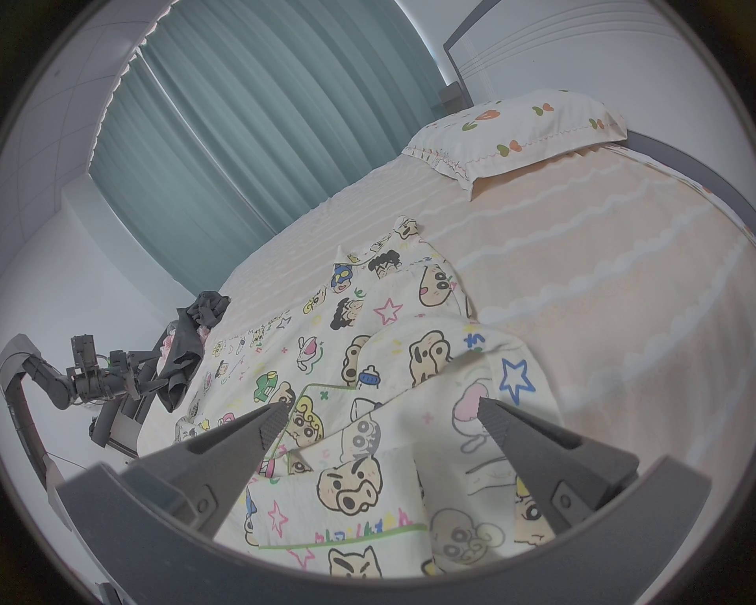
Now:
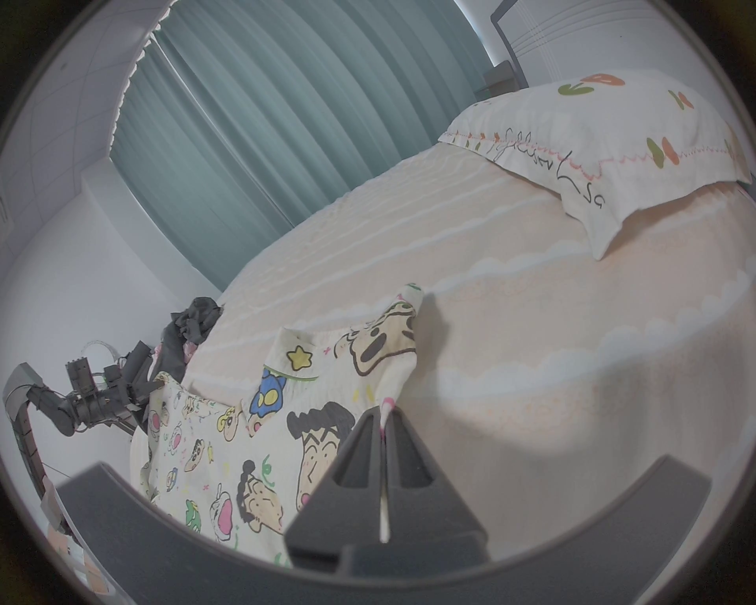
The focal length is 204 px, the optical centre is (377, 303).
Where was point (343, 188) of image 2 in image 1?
[322, 194]
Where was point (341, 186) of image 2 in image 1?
[320, 193]
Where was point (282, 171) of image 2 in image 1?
[265, 182]
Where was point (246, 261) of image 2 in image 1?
[230, 269]
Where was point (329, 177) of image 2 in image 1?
[308, 186]
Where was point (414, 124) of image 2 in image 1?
[381, 138]
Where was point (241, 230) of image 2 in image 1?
[225, 239]
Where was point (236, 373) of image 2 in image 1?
[284, 302]
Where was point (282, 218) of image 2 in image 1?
[265, 226]
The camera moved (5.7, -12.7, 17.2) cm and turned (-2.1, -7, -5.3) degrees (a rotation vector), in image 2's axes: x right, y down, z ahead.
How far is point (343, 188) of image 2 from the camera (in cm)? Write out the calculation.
Match in image 1: (322, 194)
Lens distortion: too large to triangulate
Depth ≈ 122.8 cm
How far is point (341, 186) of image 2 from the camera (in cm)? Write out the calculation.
Match in image 1: (320, 193)
Lens distortion: too large to triangulate
Depth ≈ 122.3 cm
